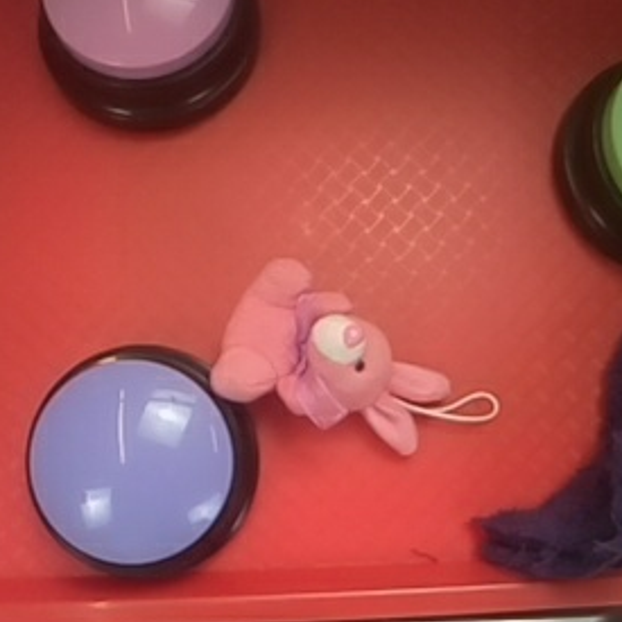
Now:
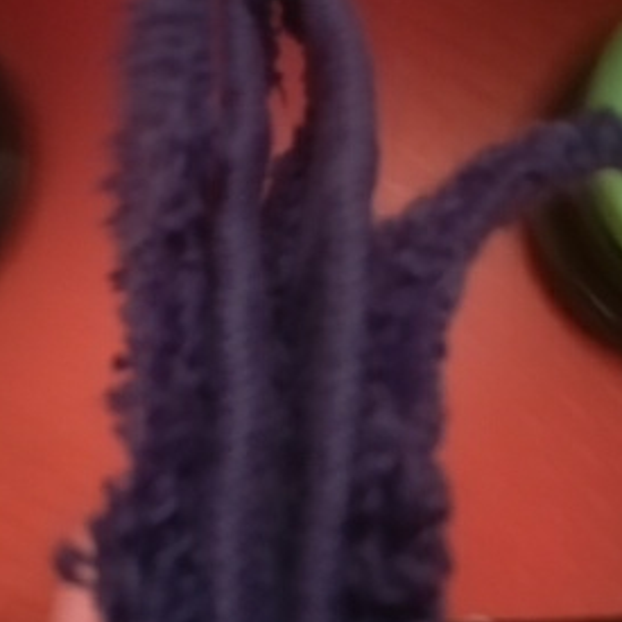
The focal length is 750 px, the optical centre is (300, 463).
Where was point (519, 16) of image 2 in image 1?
[580, 38]
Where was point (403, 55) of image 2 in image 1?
[506, 44]
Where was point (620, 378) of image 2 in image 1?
[598, 270]
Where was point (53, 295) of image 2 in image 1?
[253, 136]
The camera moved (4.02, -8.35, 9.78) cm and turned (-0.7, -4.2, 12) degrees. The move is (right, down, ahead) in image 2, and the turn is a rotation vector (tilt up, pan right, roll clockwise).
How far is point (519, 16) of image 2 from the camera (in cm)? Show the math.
In image 1: (580, 38)
Lens distortion: too large to triangulate
Depth by eye: about 18.7 cm
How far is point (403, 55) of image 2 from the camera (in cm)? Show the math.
In image 1: (506, 44)
Lens distortion: too large to triangulate
Depth by eye: about 18.8 cm
